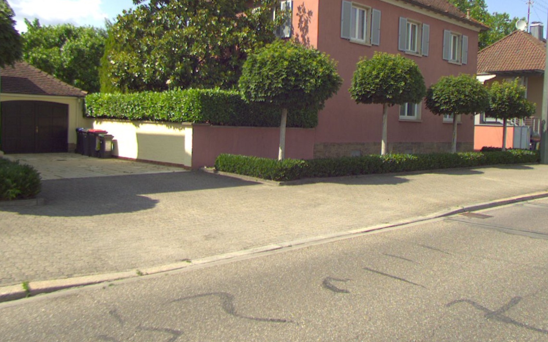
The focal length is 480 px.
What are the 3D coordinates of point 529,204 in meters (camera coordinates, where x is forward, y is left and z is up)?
(10.69, -5.55, -0.69)

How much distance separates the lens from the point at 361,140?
63.0ft

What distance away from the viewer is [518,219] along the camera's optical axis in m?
8.74

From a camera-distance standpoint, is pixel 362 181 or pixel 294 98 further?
pixel 362 181

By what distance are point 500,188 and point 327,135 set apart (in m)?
6.90

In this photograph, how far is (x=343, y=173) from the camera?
13260 millimetres

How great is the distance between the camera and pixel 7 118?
18368 millimetres

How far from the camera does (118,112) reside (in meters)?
17.7

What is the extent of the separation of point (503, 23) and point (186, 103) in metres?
57.6

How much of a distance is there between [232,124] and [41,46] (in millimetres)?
18656

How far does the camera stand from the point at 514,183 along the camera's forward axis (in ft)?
45.0

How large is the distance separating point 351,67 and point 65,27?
19.7m

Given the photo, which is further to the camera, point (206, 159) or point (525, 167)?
point (525, 167)

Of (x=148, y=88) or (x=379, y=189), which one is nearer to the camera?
(x=379, y=189)

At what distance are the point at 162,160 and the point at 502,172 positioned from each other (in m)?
11.5

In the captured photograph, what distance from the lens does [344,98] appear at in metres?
18.3

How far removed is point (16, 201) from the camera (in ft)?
25.0

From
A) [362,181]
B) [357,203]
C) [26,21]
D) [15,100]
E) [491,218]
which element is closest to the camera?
[491,218]

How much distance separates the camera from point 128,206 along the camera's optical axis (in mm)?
8135

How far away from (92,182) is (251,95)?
4396 mm

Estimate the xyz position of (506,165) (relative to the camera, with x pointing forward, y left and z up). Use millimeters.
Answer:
(19556, -9342, 239)

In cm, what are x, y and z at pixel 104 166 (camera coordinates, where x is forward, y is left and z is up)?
(1517, 546, 15)

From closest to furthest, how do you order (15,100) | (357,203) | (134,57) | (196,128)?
(357,203) → (196,128) → (134,57) → (15,100)
